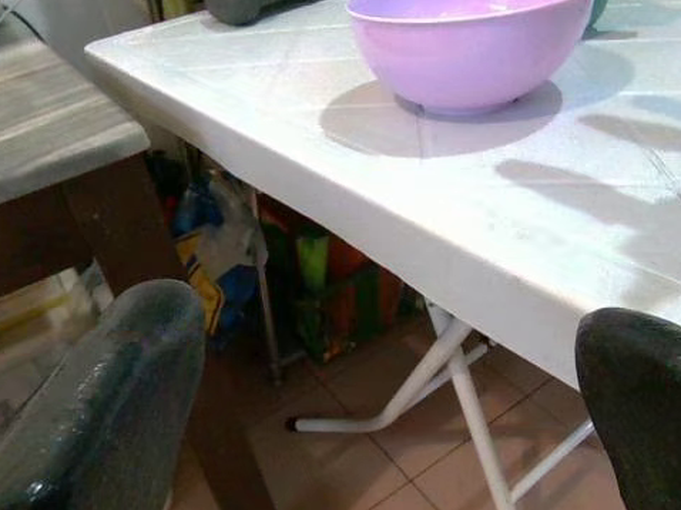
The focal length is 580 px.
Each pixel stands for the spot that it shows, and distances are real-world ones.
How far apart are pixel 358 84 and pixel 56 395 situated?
1.292ft

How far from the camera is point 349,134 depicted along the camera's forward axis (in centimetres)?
35.6

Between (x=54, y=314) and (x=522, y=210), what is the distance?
918 millimetres

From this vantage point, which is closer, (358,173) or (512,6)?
(358,173)

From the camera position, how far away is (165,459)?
8.3 cm

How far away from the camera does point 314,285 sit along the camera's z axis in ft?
3.329

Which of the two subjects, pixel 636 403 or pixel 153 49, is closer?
pixel 636 403

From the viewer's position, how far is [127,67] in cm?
57.1

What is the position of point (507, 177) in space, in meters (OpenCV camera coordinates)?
(0.082, -0.038, 0.283)

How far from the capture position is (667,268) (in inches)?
8.16

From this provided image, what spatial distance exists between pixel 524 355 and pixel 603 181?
0.091 meters

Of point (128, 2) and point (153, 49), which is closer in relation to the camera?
point (153, 49)

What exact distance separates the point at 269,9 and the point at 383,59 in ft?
1.297

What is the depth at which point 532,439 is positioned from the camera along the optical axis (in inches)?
38.37

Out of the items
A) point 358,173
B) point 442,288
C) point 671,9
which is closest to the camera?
point 442,288

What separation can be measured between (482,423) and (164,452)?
688mm

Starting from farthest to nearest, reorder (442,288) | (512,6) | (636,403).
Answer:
1. (512,6)
2. (442,288)
3. (636,403)

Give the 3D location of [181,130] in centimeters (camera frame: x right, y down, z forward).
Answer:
(-13.4, -10.5, 49.2)

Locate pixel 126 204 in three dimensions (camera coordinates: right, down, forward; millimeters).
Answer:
(-165, -39, 446)

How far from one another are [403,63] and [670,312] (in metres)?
0.200

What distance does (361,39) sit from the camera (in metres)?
0.340

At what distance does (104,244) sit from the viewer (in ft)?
1.488

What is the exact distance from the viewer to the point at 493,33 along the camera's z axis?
11.52 inches
